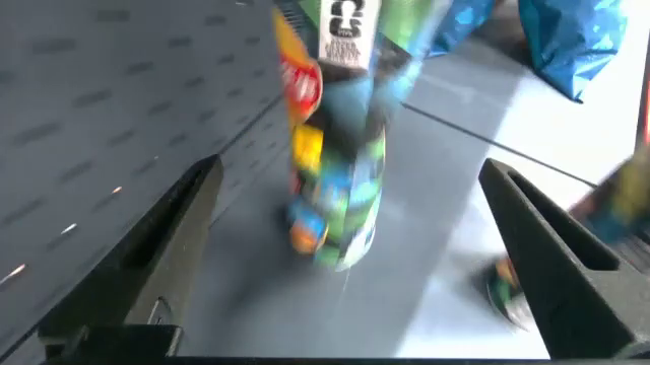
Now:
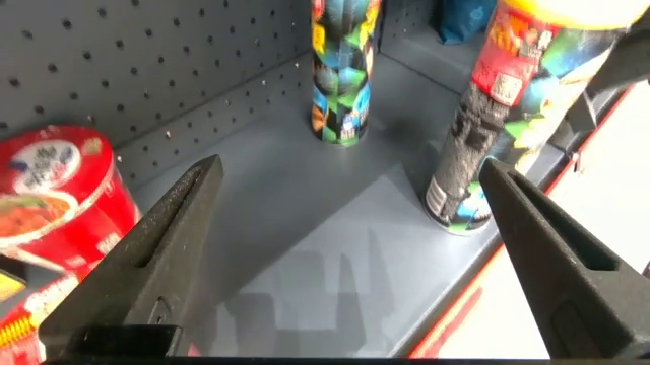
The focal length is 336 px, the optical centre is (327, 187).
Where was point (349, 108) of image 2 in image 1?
[360, 224]
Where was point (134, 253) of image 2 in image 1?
on the gripper
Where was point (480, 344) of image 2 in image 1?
out of view
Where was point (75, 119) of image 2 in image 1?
out of view
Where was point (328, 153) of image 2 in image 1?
[328, 281]
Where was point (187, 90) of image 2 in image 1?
[50, 272]
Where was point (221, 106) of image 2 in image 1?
hidden
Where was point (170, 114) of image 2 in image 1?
[22, 325]
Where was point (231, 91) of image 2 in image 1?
hidden
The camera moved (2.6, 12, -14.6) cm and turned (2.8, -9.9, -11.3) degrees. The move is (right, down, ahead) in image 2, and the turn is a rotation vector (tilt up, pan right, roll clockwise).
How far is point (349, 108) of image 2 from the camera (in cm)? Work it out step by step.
Match in image 1: (360, 224)
Lens distortion: small
With the camera's turn undone = (360, 224) rotated by (-2.8, 9.9, 11.3) degrees = (410, 254)
Parallax in y = 254 − 108 = 146 px
Pixels from centre = 254 − 187 = 67 px
Depth = (focal length × move down − pixels from centre × move ahead) ÷ parallax = (336 × 12 − 67 × (-14.6)) ÷ 146 = (4032 − (-978.2)) ÷ 146 = 5010.2 ÷ 146 = 34.3 cm
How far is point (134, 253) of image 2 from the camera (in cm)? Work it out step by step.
Match in image 1: it moves with the camera, so can't triangulate
Estimated depth ≈ 8.0 cm
